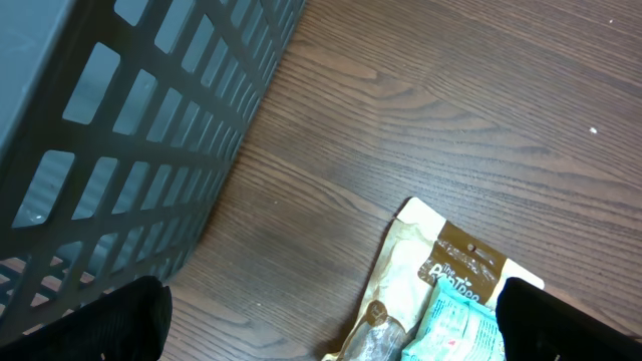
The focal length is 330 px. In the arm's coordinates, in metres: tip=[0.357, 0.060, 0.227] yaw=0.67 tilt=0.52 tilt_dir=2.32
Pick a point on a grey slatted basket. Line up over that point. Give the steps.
Grey slatted basket: pixel (186, 91)
Where the gripper would land: (331, 229)
Gap right in the image ≈ -0.073 m
Gap up in the image ≈ 0.083 m
Image right, in the arm's axes = (cos(yaw), sin(yaw)) = (cos(0.67), sin(0.67)) = (0.784, 0.621)
Image up, in the arm's axes = (-sin(yaw), cos(yaw)) = (-0.621, 0.784)
Move = gap right × image right + gap up × image up = -0.073 × (0.784, 0.621) + 0.083 × (-0.621, 0.784) = (-0.109, 0.020) m
New position = tip + move = (0.357, 0.060) + (-0.109, 0.020) = (0.248, 0.080) m
Length of the move = √((-0.109)² + 0.020²) = 0.111 m
Lined up already (within 0.02 m)? 0.111 ≥ 0.02, so no
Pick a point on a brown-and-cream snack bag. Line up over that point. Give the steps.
Brown-and-cream snack bag: pixel (431, 251)
Where the gripper would land: (331, 229)
Gap right in the image ≈ 0.095 m
Gap up in the image ≈ -0.018 m
Image right, in the arm's axes = (cos(yaw), sin(yaw)) = (cos(0.67), sin(0.67)) = (0.784, 0.621)
Image up, in the arm's axes = (-sin(yaw), cos(yaw)) = (-0.621, 0.784)
Move = gap right × image right + gap up × image up = 0.095 × (0.784, 0.621) + (-0.018) × (-0.621, 0.784) = (0.086, 0.045) m
New position = tip + move = (0.357, 0.060) + (0.086, 0.045) = (0.443, 0.105) m
Length of the move = √(0.086² + 0.045²) = 0.097 m
Lined up already (within 0.02 m)? 0.097 ≥ 0.02, so no
